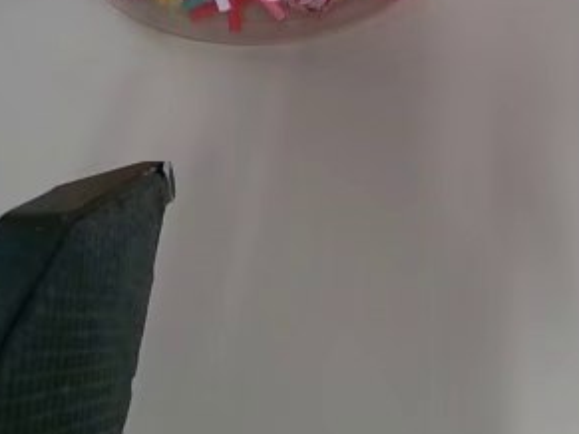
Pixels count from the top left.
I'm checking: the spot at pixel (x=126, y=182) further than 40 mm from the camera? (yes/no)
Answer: Yes.
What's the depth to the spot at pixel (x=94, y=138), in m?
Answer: 0.24 m, roughly.
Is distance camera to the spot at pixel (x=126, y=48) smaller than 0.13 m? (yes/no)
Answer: No.
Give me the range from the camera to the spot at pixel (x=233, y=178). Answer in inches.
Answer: About 9 in.
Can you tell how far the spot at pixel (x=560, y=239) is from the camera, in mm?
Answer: The depth is 198 mm.
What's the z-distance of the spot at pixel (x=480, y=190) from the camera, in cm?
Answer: It's about 21 cm away.
